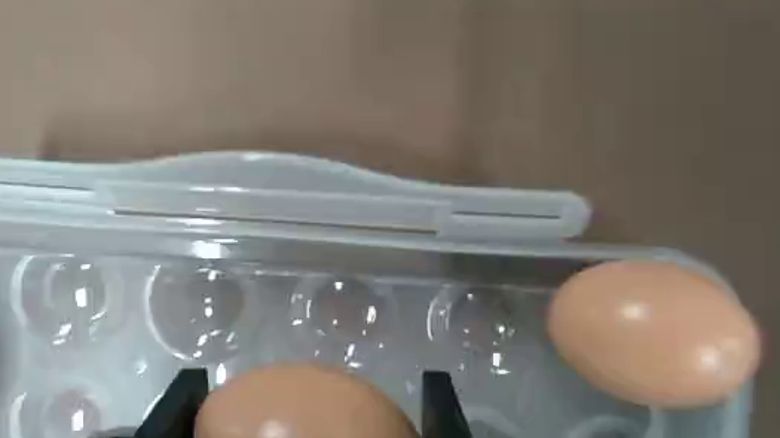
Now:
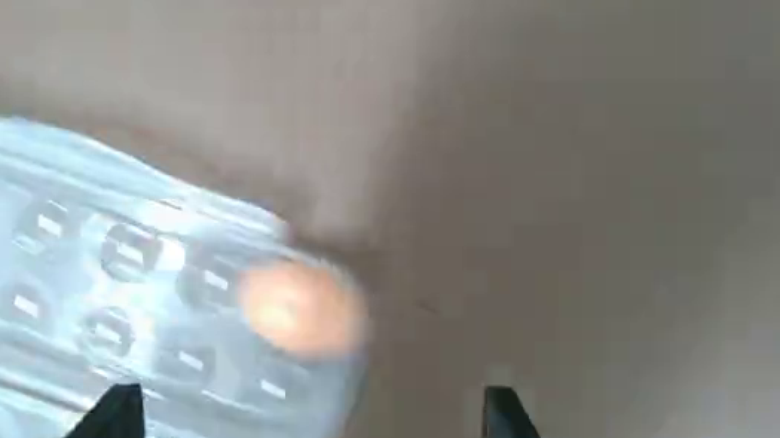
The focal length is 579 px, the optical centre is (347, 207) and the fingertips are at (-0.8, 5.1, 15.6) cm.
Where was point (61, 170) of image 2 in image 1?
[218, 216]
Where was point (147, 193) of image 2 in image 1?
[360, 221]
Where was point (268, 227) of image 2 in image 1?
[563, 221]
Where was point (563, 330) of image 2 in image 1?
out of view
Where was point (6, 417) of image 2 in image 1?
out of view
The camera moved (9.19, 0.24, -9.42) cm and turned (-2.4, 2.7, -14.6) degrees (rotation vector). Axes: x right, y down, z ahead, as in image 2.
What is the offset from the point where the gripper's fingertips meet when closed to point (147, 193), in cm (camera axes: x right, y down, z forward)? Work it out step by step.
Same point in image 1: (360, 221)
Lens distortion: small
Corrected for the turn = (360, 221) rotated by (2.4, -2.7, 14.6) degrees = (332, 196)
Disparity in x = 332 - 147 = 185 px
Pixels from centre = 332 - 347 = -15 px
Depth = (focal length · move right - pixels from centre · move ahead) / disparity = (579 · 9.19 - (-15) · (-9.42)) / 185 = (5321.01 - 141.3) / 185 = 5179.71 / 185 = 28.0 cm
Right of the camera = (x - centre x) · depth / focal length = (147 - 347) · 28.0 / 579 = -9.7 cm
Down from the camera = (y - centre y) · depth / focal length = (193 - 207) · 28.0 / 579 = -0.7 cm
From the fingertips = (right, down, depth) - fingertips = (-9.7, -0.7, 28.0) - (-0.8, 5.1, 15.6) = (-8.9, -5.8, 12.4) cm
Would the fingertips close on that exact spot? no
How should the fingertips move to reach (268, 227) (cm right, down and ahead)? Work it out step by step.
Same point in image 1: (563, 221)
Lens distortion: small
Corrected for the turn = (563, 221) rotated by (2.4, -2.7, 14.6) degrees = (525, 247)
Disparity in x = 525 - 268 = 257 px
Pixels from centre = 525 - 347 = 178 px
Depth = (focal length · move right - pixels from centre · move ahead) / disparity = (579 · 9.19 - 178 · (-9.42)) / 257 = (5321.01 - (-1676.76)) / 257 = 6997.77 / 257 = 27.2 cm
Right of the camera = (x - centre x) · depth / focal length = (268 - 347) · 27.2 / 579 = -3.7 cm
Down from the camera = (y - centre y) · depth / focal length = (227 - 207) · 27.2 / 579 = 0.9 cm
From the fingertips = (right, down, depth) - fingertips = (-3.7, 0.9, 27.2) - (-0.8, 5.1, 15.6) = (-2.9, -4.2, 11.6) cm
Would the fingertips close on that exact spot? no
